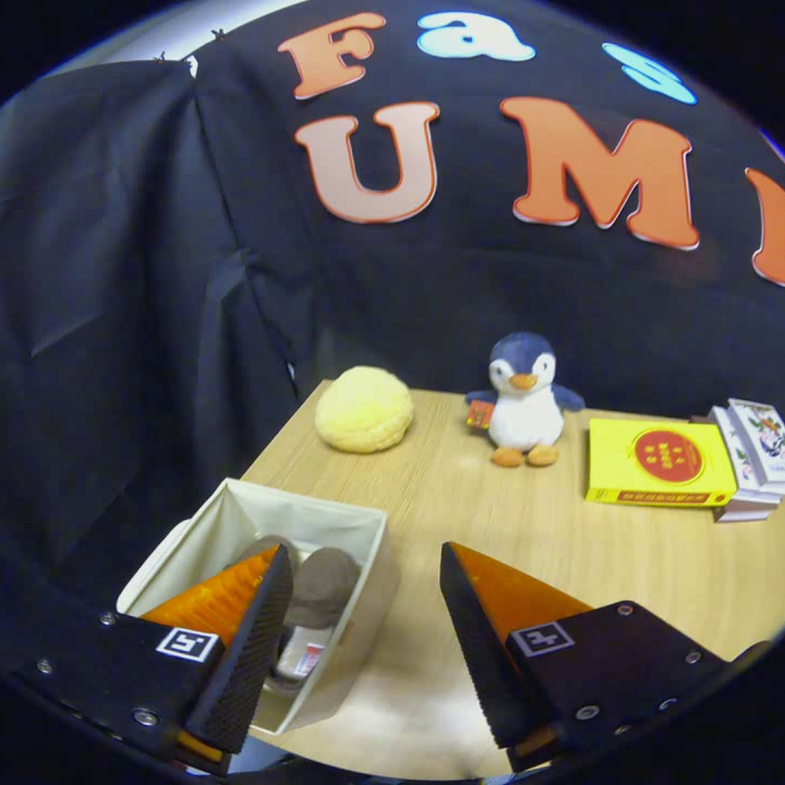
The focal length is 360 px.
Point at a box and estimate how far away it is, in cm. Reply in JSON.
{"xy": [657, 461], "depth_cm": 41.1}
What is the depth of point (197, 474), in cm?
100.2
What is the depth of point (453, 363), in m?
0.811
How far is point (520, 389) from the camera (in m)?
0.482
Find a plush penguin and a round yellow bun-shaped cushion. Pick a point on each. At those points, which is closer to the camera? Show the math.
Plush penguin: at (527, 399), depth ~ 49.4 cm
Round yellow bun-shaped cushion: at (367, 401), depth ~ 55.2 cm
Comparison: 49.4 < 55.2
Closer to the camera: plush penguin
